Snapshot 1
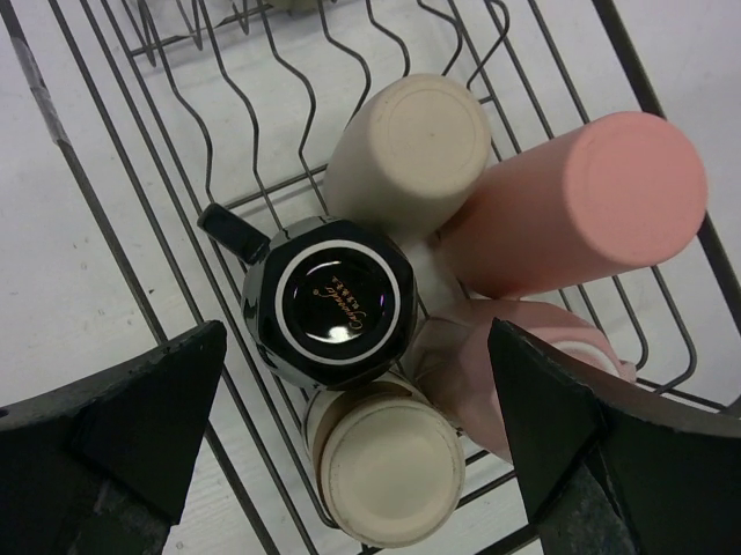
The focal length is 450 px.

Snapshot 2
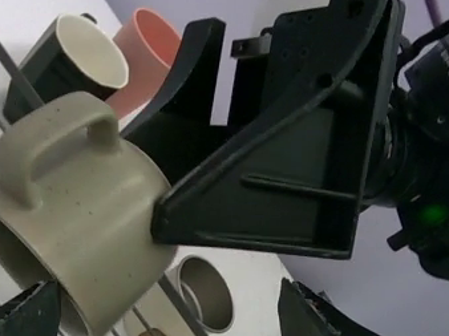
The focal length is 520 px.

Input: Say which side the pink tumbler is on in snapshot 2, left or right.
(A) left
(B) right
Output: A
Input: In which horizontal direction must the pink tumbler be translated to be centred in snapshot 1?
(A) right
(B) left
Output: B
